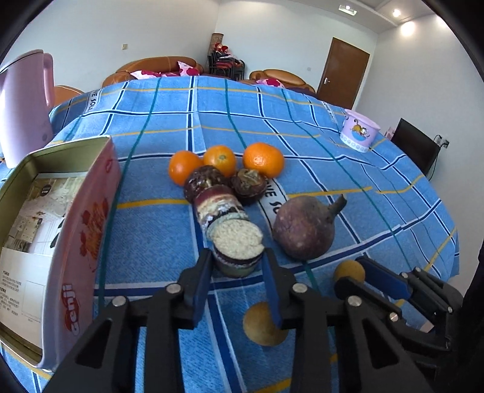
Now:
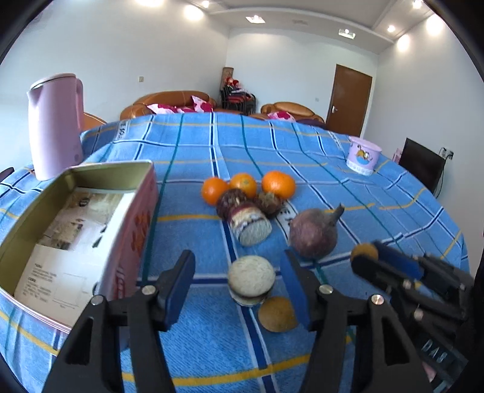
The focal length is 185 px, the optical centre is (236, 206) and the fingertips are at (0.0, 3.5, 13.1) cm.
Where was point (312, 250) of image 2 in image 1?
[302, 251]
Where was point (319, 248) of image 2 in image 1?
[312, 250]
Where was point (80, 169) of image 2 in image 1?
[39, 153]
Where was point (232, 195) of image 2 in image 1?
[202, 176]
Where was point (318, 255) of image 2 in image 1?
[310, 257]
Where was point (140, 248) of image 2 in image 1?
[95, 248]
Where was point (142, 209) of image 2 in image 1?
[94, 199]
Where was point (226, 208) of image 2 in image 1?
[194, 192]
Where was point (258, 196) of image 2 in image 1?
[237, 173]
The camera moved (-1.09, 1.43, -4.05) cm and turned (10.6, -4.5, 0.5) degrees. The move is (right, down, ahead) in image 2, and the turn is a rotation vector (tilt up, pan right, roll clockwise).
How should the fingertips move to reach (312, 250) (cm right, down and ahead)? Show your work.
Same point in image 1: (302, 251)
Lens distortion: small
With the camera's turn undone = (302, 251) rotated by (-10.6, 4.5, -0.5) degrees = (325, 291)
Disparity in y = 291 − 250 = 41 px
Pixels from centre = 291 − 206 = 85 px
Depth = (focal length × move down − pixels from centre × move ahead) / disparity = (185 × 1.43 − 85 × (-4.05)) / 41 = (264.55 − (-344.25)) / 41 = 608.8 / 41 = 14.8 cm
Right of the camera ≈ 6.6 cm
Down from the camera ≈ 3.8 cm
From the fingertips = (right, down, depth) − fingertips = (6.6, 3.8, 14.8) − (0.0, 3.5, 13.1) = (6.6, 0.3, 1.7) cm
Between the fingers? no
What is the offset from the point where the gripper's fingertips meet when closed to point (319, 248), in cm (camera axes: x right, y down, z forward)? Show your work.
Same point in image 1: (312, 250)
Lens distortion: small
With the camera's turn undone = (312, 250) rotated by (-10.6, 4.5, -0.5) degrees = (336, 290)
Disparity in y = 290 − 248 = 42 px
Pixels from centre = 290 − 206 = 84 px
Depth = (focal length × move down − pixels from centre × move ahead) / disparity = (185 × 1.43 − 84 × (-4.05)) / 42 = (264.55 − (-340.2)) / 42 = 604.75 / 42 = 14.4 cm
Right of the camera ≈ 7.1 cm
Down from the camera ≈ 3.5 cm
From the fingertips = (right, down, depth) − fingertips = (7.1, 3.5, 14.4) − (0.0, 3.5, 13.1) = (7.1, 0.0, 1.3) cm
Between the fingers? no
